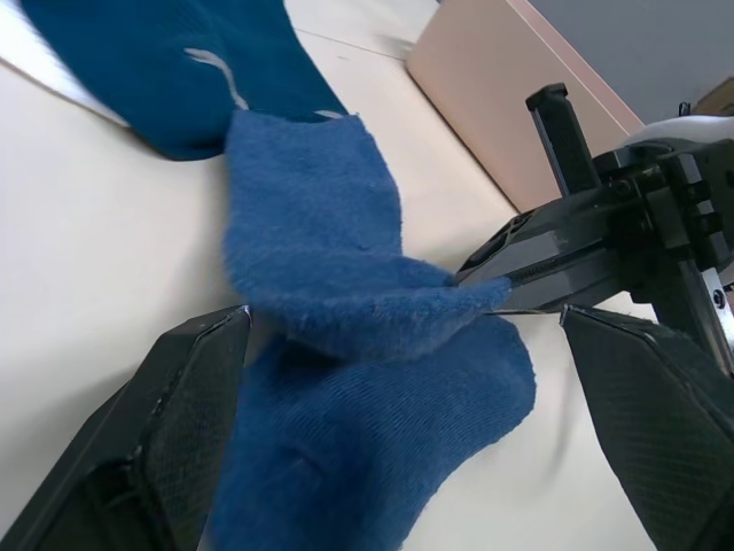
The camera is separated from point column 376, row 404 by 14.7 centimeters.
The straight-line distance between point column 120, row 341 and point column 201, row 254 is 4.3 centimeters.
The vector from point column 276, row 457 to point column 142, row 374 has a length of 6.4 centimeters.
